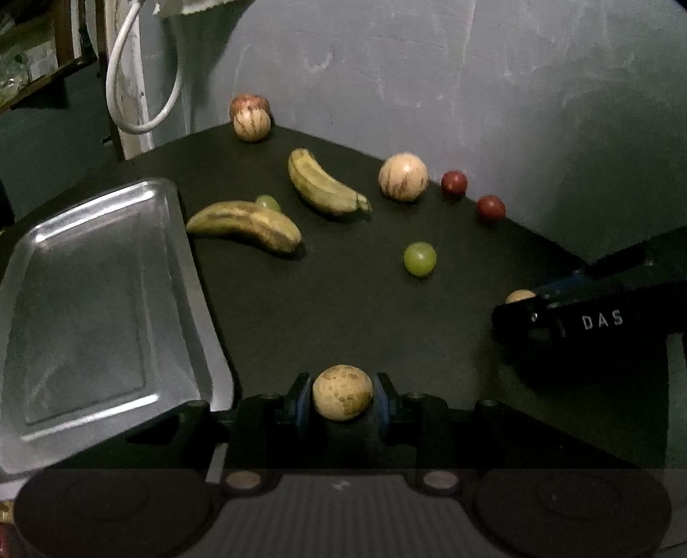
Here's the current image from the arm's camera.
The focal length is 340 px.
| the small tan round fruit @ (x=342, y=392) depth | 5.8 inches |
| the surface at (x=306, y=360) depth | 7.9 inches |
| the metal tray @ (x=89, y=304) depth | 8.4 inches |
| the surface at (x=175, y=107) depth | 25.5 inches |
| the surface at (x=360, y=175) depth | 15.3 inches |
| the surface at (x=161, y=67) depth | 21.9 inches |
